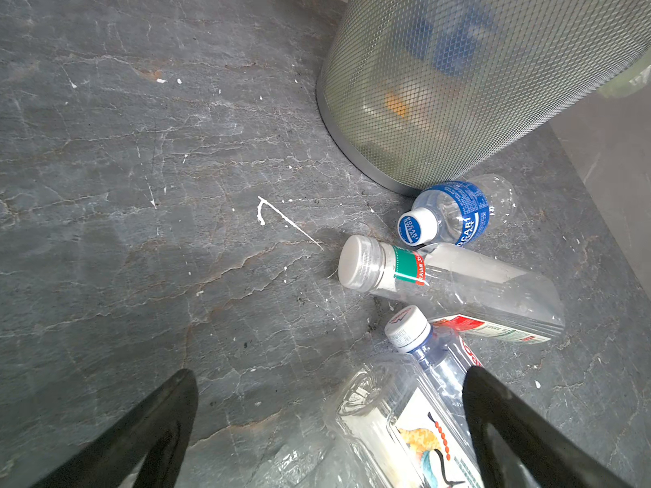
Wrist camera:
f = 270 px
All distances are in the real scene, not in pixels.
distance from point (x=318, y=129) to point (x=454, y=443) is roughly twenty-seven centimetres
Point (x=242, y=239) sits twenty-one centimetres from the camera.
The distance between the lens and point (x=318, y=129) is twenty-nine centimetres.
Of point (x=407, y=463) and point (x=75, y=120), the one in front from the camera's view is point (x=407, y=463).
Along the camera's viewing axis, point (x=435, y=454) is fifteen centimetres out.
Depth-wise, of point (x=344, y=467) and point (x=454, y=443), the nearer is point (x=454, y=443).
